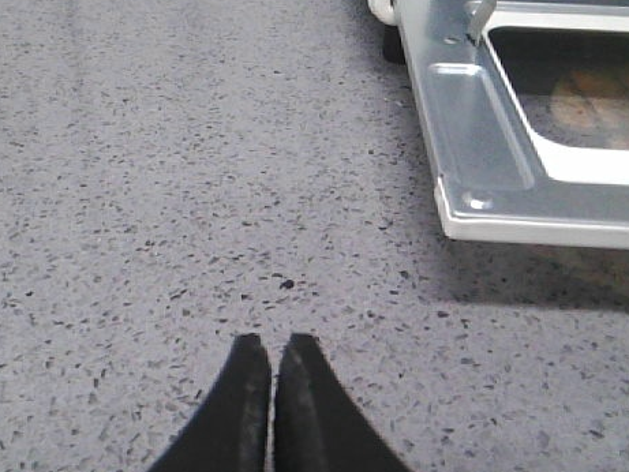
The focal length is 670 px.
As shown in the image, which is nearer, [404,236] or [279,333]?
[279,333]

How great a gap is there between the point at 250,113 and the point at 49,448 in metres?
0.163

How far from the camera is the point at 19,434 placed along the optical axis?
15.3 centimetres

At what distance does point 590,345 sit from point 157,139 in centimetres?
16.6

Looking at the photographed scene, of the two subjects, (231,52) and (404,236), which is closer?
(404,236)

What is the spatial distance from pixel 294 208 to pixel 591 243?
0.304 feet

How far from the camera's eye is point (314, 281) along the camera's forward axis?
198 mm

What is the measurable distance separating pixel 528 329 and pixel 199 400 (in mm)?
90

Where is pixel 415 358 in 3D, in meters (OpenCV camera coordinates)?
(0.026, 0.031, 0.177)

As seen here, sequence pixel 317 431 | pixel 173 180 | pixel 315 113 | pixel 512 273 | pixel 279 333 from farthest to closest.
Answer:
pixel 315 113, pixel 173 180, pixel 512 273, pixel 279 333, pixel 317 431

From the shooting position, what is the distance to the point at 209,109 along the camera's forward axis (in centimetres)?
27.8

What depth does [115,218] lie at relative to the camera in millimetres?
216

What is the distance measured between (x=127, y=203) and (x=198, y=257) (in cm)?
3.8

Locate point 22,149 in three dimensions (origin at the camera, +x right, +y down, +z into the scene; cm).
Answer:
(-11.0, -3.3, 24.6)

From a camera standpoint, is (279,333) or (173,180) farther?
(173,180)

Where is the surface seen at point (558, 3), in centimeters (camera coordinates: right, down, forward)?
(10.1, -9.7, 28.0)

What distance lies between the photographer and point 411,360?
0.579 ft

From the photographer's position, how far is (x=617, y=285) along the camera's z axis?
20.4 centimetres

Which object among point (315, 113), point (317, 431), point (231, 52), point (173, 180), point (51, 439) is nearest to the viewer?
point (317, 431)

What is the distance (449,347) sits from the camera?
181 millimetres

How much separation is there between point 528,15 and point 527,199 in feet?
0.414

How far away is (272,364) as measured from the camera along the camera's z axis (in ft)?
0.561

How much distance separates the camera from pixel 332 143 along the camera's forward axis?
0.260 m
